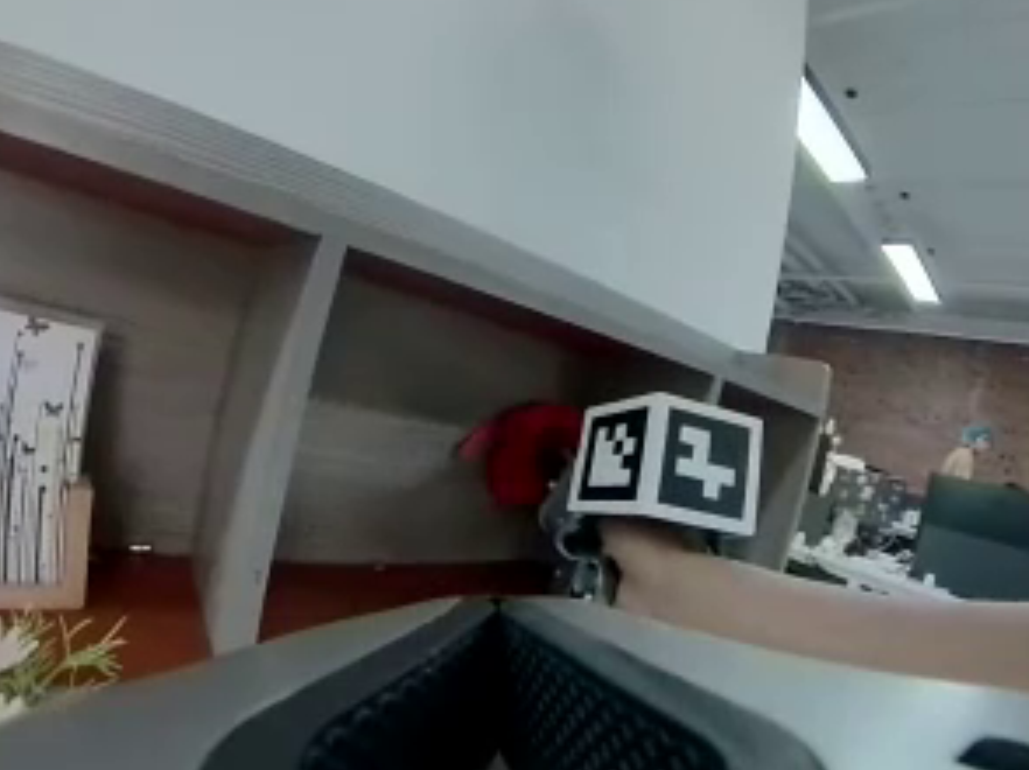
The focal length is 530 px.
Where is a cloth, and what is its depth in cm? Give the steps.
Position in the image: (523, 449)
Endpoints: (485, 480), (580, 415)
Span in the image = sqrt((580 - 485)^2 + (480 - 415)^2) = 115 px
Physical span ≈ 9.6 cm
Distance = focal length * physical span / span in the image = 530 * 9.6 / 115 = 44.2 cm
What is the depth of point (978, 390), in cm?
429.5
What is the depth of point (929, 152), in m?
2.567
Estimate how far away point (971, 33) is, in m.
1.614
